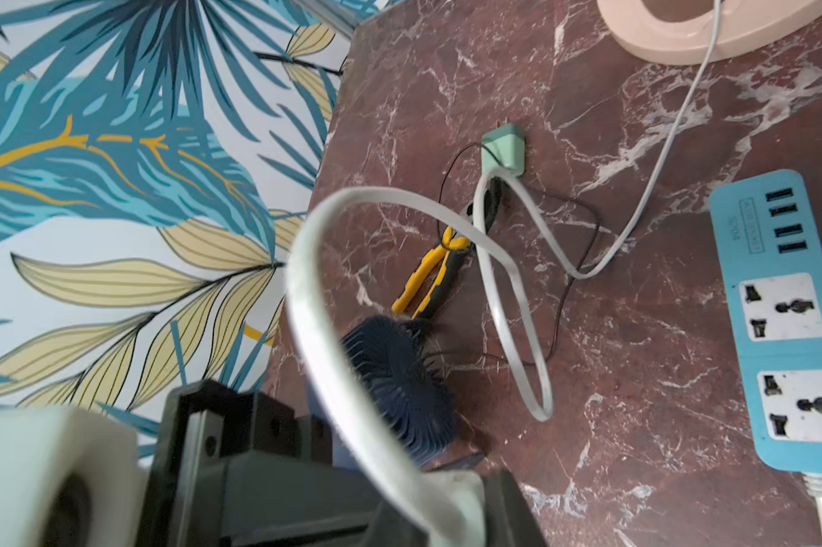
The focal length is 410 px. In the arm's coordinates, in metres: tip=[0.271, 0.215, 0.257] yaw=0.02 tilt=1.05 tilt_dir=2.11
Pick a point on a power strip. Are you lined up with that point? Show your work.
Power strip: pixel (791, 327)
Going straight down, the gripper lands at: (702, 456)
Gap right in the image ≈ 0.064 m
Gap up in the image ≈ 0.065 m
Image right, in the arm's axes = (cos(yaw), sin(yaw)) = (cos(0.02), sin(0.02)) = (1.000, 0.020)
Image up, in the arm's axes = (-sin(yaw), cos(yaw)) = (-0.020, 1.000)
Move = gap right × image right + gap up × image up = 0.064 × (1.000, 0.020) + 0.065 × (-0.020, 1.000) = (0.063, 0.066) m
Target = tip + move = (0.271, 0.215) + (0.063, 0.066) = (0.334, 0.281) m
Distance to move = √(0.063² + 0.066²) = 0.091 m
Lined up (within 0.02 m)? 0.091 ≥ 0.02, so no
